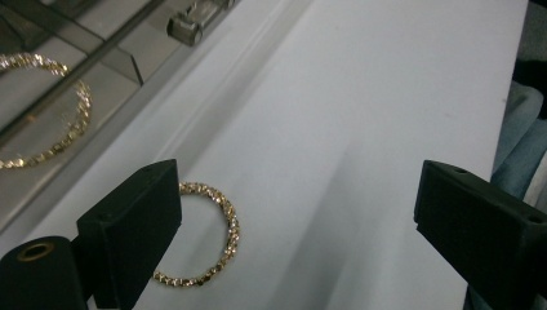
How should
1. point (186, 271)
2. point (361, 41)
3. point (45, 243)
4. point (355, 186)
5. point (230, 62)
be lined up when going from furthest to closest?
point (361, 41)
point (230, 62)
point (355, 186)
point (186, 271)
point (45, 243)

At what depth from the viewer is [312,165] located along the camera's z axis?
0.482ft

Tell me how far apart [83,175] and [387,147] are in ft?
0.512

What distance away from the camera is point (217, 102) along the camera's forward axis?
15.4 cm

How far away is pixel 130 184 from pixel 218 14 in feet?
0.271

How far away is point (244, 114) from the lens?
15.4 cm

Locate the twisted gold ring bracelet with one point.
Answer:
[207,235]

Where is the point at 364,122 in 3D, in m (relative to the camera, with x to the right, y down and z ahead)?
(0.052, -0.019, 0.162)

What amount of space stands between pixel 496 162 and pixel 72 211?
0.328m

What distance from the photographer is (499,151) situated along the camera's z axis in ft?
0.860

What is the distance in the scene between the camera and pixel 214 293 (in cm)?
11.8

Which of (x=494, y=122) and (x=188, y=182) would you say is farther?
(x=494, y=122)

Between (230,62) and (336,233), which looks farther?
(230,62)

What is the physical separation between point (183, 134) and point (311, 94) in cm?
7.6

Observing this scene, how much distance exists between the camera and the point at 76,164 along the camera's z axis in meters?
0.132

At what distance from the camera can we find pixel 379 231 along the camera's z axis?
138 mm

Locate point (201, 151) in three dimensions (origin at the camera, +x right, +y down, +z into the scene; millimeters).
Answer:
(-36, -2, 142)

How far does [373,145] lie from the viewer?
15.6cm
